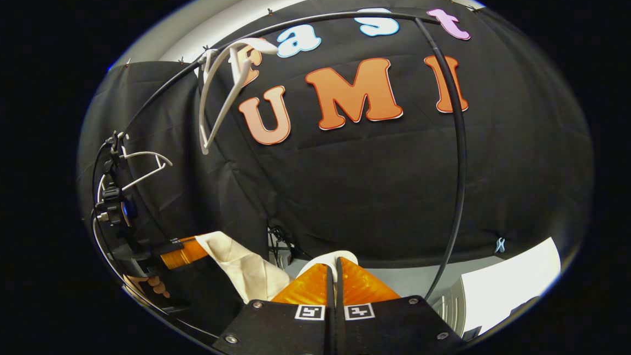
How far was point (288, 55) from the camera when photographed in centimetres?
67.7

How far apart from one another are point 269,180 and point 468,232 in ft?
4.710

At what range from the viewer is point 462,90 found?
0.469m

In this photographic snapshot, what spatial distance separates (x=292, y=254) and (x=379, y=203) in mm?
1022

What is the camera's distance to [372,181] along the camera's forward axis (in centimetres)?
85.9

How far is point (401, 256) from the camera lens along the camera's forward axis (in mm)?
1050

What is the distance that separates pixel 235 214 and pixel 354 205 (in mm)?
810

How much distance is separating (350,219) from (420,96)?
866 mm

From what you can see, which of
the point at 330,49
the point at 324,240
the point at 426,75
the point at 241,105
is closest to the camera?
the point at 426,75

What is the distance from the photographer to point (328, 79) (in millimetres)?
674

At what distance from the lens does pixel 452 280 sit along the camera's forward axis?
2.432 ft

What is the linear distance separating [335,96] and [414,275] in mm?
1442

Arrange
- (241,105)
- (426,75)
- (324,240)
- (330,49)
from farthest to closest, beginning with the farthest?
(324,240) → (241,105) → (330,49) → (426,75)

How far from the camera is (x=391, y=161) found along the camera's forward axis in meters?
0.773

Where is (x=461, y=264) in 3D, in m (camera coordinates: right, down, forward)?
(1.130, 0.798, 0.830)

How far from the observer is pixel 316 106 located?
77.1 centimetres

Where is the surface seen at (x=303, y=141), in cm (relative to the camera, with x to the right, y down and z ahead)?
(-6.3, -21.2, 88.6)

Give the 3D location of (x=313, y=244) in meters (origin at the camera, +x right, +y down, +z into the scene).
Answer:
(-0.024, 0.604, 1.288)

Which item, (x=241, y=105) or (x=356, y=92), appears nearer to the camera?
(x=356, y=92)

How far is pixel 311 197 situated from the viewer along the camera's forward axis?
1.054m

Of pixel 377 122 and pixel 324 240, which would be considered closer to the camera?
pixel 377 122

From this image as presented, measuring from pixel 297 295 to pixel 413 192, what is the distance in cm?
88.7

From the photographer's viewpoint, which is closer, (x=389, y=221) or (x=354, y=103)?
(x=354, y=103)
